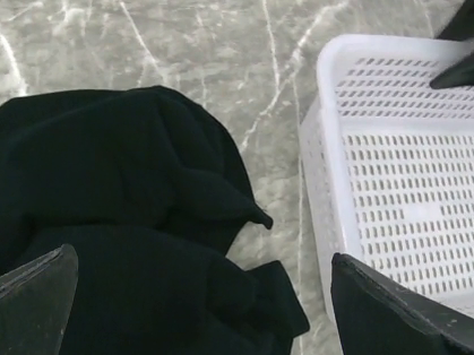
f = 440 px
(1) If the robot kept only the right half of the image, would the part of the black cloth at 129,176 still be visible?
Solution: no
(2) In a left-to-right mirrored copy of this picture, which half holds the part of the black cloth at 129,176: left or right?
Solution: right
